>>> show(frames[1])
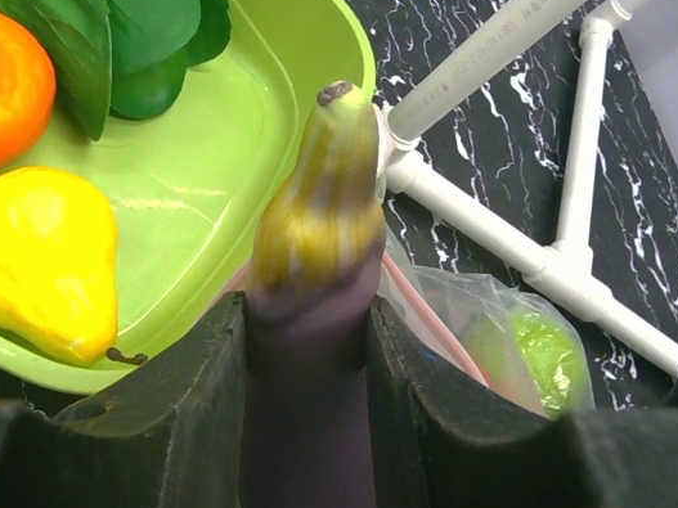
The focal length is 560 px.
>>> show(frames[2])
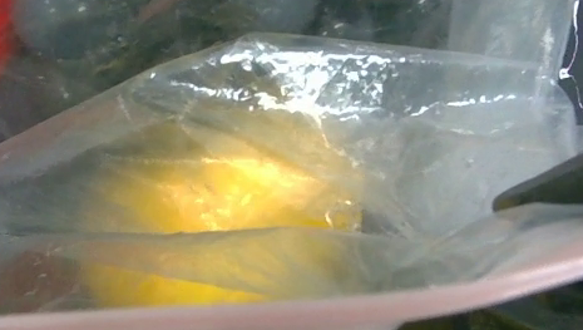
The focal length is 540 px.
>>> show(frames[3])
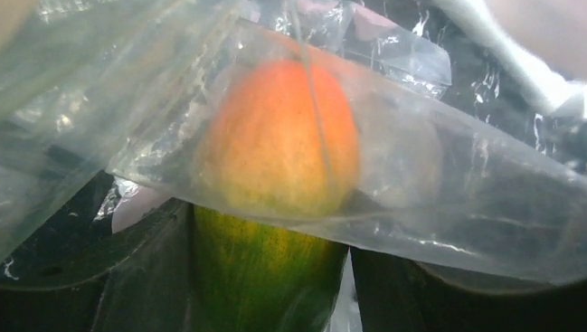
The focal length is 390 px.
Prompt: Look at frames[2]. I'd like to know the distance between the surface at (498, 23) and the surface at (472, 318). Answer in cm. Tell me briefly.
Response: Around 18.1 cm, point to point.

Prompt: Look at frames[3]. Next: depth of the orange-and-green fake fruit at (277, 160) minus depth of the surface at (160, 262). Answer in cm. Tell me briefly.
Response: About 2.3 cm.

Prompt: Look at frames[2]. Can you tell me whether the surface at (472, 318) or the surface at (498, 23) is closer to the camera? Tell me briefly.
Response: Should be the surface at (472, 318).

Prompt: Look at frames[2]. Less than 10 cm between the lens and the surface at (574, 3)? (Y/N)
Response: N

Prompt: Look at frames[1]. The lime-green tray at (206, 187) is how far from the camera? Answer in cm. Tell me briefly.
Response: 33.1 cm.

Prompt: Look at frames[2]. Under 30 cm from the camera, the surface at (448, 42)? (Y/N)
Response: Y

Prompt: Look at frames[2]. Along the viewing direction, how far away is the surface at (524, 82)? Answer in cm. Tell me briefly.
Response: 23.9 cm, roughly.

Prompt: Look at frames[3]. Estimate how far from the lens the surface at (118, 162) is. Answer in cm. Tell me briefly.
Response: Its depth is about 13.1 cm.

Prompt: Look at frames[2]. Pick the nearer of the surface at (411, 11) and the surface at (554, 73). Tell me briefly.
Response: That's the surface at (411, 11).

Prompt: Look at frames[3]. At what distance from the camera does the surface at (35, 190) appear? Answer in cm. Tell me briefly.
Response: 11.3 cm, roughly.

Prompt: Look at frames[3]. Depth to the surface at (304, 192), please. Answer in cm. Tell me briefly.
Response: That's 11.0 cm.

